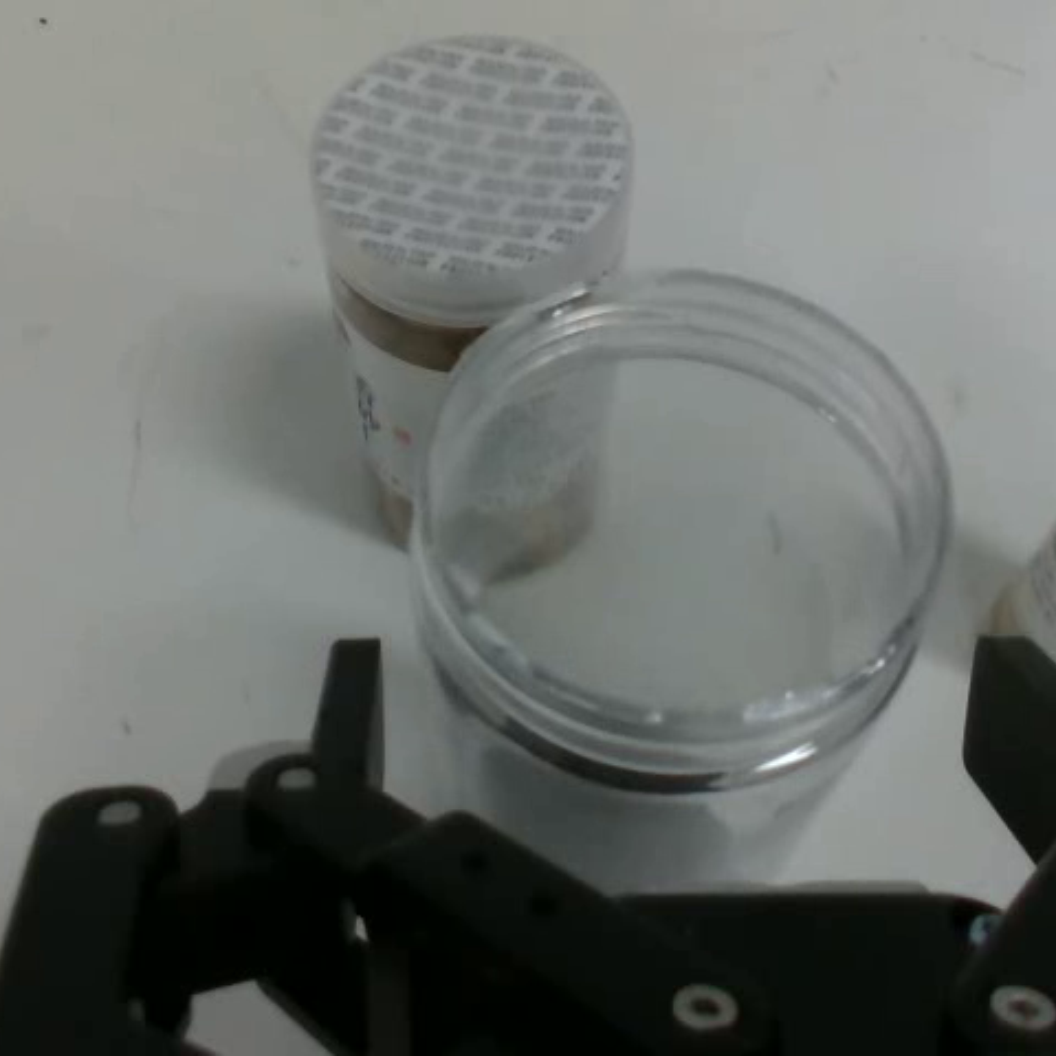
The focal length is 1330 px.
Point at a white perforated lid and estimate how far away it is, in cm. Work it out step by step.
Position in the image: (474, 159)
Endpoints: (315, 181), (630, 181)
Size in pixels = 630 − 315 = 315 px
True size ≈ 6.1 cm
Distance = focal length × true size / size in pixels = 1330 × 6.1 / 315 = 25.8 cm
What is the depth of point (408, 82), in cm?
27.0
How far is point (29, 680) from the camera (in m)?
0.335
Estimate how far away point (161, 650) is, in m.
0.338
